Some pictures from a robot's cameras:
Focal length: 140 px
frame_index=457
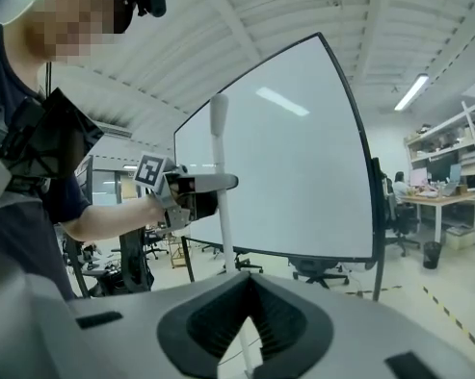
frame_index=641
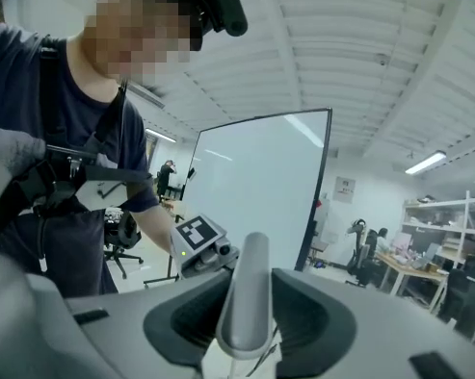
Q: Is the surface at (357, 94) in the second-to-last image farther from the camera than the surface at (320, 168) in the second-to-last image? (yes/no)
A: yes
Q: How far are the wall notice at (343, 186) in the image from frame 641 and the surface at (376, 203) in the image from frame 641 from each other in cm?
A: 91.2 centimeters
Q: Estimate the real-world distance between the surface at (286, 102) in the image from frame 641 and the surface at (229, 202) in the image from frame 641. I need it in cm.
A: 224.9 centimeters
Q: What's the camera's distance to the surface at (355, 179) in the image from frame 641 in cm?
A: 288.1 centimeters
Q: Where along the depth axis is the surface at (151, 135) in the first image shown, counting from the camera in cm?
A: 335.9 centimeters
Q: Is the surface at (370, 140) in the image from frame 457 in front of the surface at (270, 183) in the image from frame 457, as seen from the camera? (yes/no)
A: no
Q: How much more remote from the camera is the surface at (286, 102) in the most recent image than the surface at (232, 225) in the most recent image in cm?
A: 134.6 centimeters
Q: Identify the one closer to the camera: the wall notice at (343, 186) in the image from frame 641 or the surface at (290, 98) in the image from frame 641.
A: the surface at (290, 98) in the image from frame 641
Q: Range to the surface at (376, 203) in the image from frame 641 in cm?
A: 256.4 centimeters
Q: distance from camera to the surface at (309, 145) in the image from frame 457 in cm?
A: 46.4 centimeters
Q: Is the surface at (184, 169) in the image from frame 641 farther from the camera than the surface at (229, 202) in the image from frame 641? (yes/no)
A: yes
